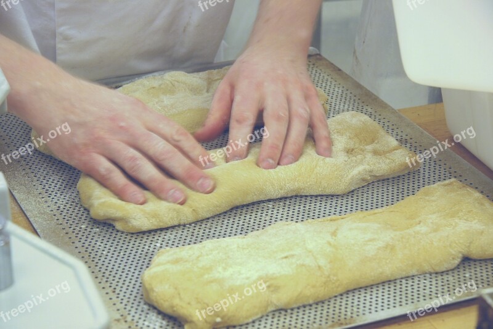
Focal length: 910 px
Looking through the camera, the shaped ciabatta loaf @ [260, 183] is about 805 mm away.
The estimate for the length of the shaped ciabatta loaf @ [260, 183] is 290 mm.
